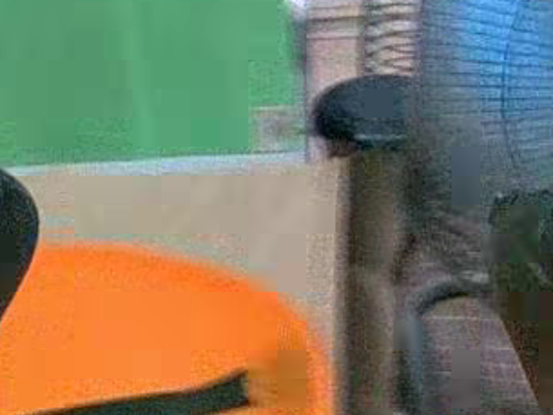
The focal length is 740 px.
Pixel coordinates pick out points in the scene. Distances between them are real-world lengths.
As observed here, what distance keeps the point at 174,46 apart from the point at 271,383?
209mm

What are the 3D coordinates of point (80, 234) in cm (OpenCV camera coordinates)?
(-10.2, 1.4, 38.0)

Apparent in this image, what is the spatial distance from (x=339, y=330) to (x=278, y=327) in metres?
0.034

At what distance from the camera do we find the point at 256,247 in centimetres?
36.4

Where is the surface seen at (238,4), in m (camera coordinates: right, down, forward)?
(-0.020, -0.109, 0.391)

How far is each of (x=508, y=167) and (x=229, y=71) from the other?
0.195 m

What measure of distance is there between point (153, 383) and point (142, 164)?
0.184 m

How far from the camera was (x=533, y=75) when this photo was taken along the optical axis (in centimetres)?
46.1

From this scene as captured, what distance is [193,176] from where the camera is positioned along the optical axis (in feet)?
1.369

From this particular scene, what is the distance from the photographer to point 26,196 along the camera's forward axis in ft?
0.329

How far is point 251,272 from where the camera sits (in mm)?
349

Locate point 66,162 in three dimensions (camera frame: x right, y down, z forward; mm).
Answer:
(-131, -28, 449)

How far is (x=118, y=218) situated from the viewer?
1.280ft

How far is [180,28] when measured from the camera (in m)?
0.400

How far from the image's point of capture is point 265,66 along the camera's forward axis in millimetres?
411

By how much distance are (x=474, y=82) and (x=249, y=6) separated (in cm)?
16.4

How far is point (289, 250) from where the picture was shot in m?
0.360
